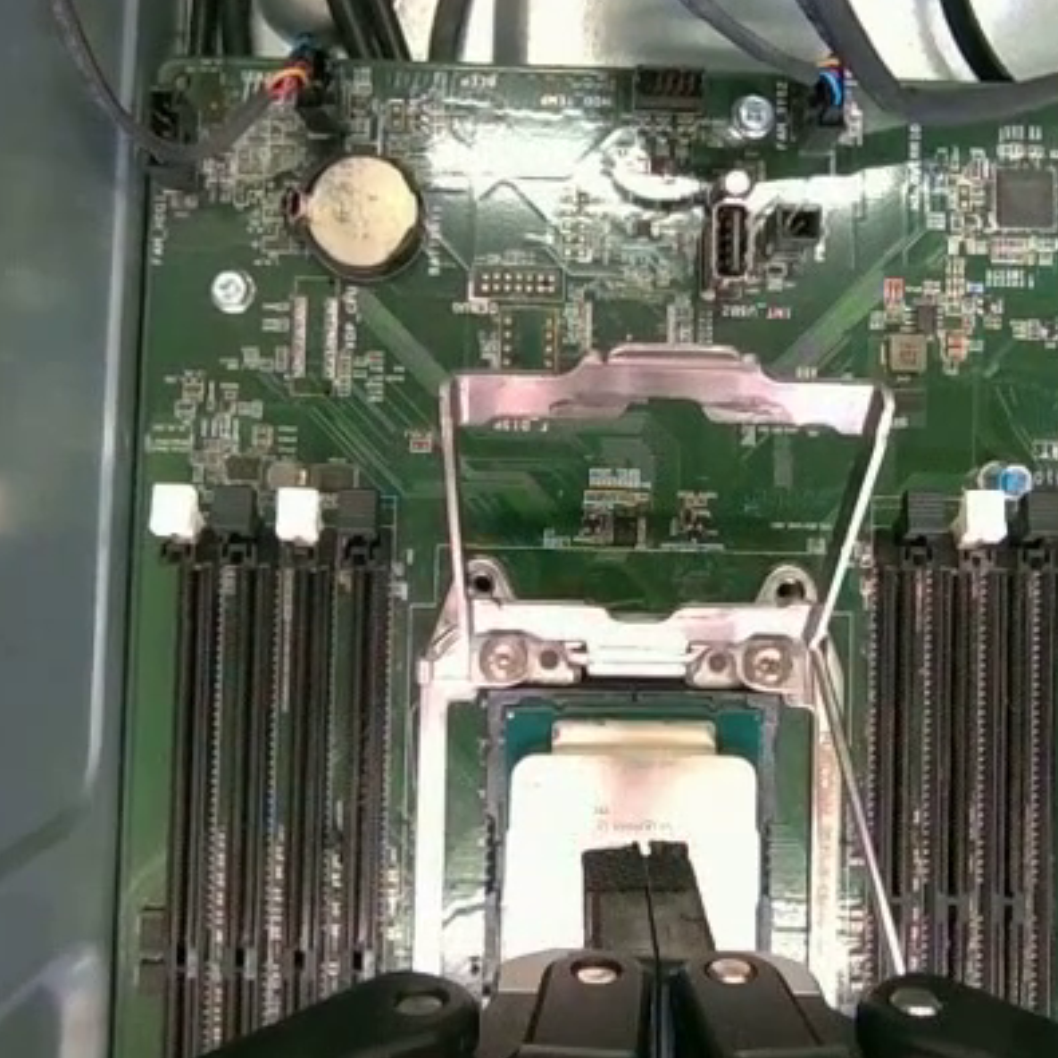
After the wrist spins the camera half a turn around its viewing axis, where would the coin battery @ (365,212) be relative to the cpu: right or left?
right
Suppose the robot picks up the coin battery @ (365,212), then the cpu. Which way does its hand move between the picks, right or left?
right
